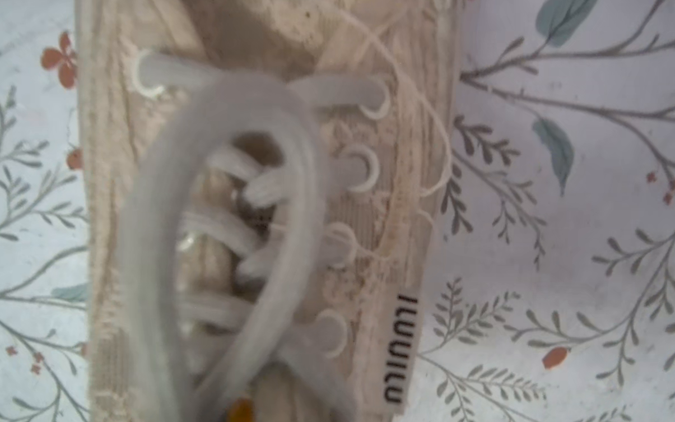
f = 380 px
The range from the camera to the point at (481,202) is 13.9cm.
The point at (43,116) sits 14.0cm from the camera.
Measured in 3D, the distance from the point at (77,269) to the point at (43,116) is 5.0cm.
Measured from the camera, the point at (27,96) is 14.0cm away.
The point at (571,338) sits 14.4cm from the camera.
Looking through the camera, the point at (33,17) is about 13.7cm away.
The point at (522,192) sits 13.8cm from the camera.
